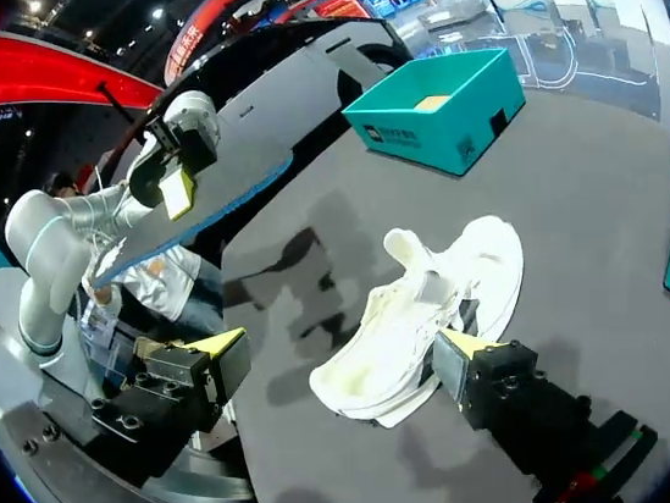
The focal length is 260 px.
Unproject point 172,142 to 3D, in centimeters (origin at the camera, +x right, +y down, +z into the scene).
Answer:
(-16.6, -10.9, 20.9)

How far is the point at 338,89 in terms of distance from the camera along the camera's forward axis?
2.354m

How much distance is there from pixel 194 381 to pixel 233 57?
269.0 centimetres

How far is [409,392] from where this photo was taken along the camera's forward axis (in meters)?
0.216

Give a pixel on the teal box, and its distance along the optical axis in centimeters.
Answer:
[438,115], 34.1 centimeters

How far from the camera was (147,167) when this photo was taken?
0.221 m

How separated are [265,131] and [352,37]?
1.428 m

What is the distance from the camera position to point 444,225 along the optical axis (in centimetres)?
38.5

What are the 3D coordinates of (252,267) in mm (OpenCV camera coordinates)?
(-236, 48, 711)

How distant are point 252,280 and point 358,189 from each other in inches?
14.31

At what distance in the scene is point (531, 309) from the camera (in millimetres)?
229

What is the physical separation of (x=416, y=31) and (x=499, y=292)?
539.9 cm

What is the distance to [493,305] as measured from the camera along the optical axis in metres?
0.228

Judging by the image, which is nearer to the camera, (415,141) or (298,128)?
(415,141)

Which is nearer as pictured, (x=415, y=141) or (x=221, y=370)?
(x=221, y=370)

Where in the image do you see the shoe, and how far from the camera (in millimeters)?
[433, 309], 210 millimeters

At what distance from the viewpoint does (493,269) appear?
23.4 cm

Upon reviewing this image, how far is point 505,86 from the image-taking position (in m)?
0.359

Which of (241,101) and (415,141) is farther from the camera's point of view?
(241,101)
